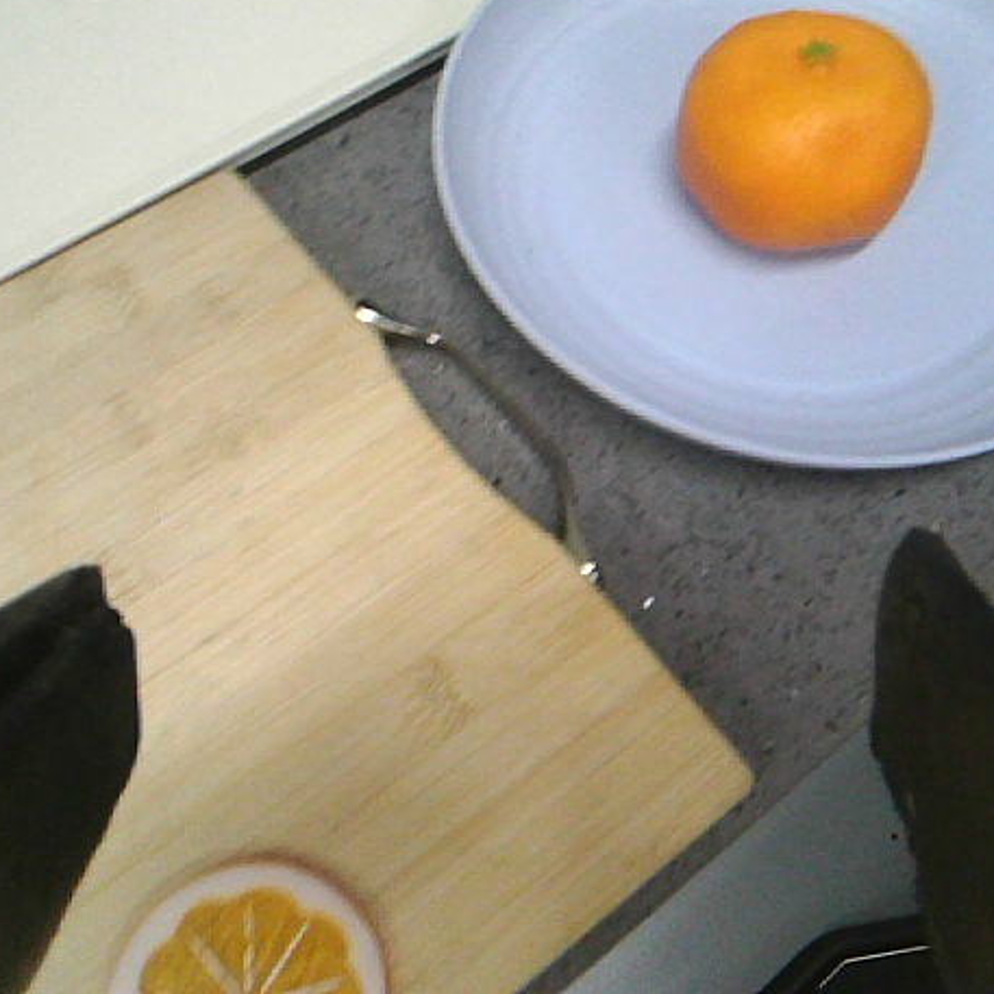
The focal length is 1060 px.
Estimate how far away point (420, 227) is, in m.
0.347
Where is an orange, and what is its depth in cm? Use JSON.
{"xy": [805, 112], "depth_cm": 29.5}
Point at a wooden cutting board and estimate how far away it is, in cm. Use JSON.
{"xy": [394, 694], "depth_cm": 26.1}
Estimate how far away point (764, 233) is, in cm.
31.8
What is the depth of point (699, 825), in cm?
24.9
